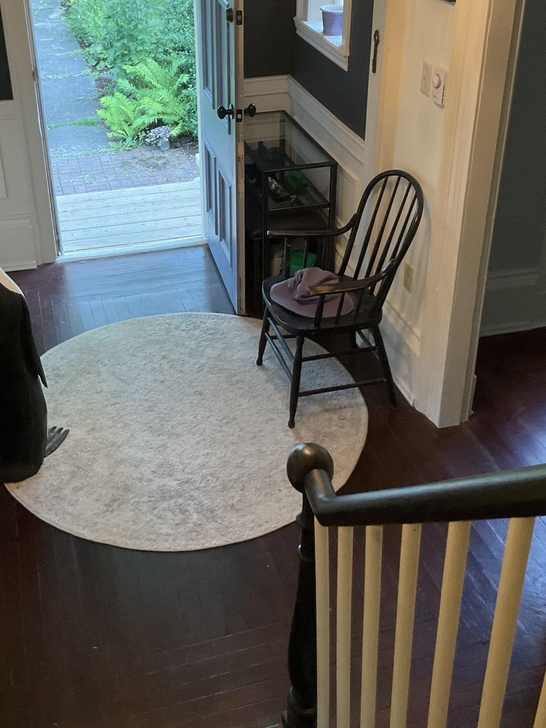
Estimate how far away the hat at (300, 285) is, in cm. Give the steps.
Endpoints: (270, 299), (355, 297)
True size ≈ 33.3 cm
Size in the image = √((355 - 270)² + (299 - 297)²) = 85 px
Focal length ≈ 890 px
Distance = focal length · true size / size in the image = 890 · 33.3 / 85 = 348.7 cm
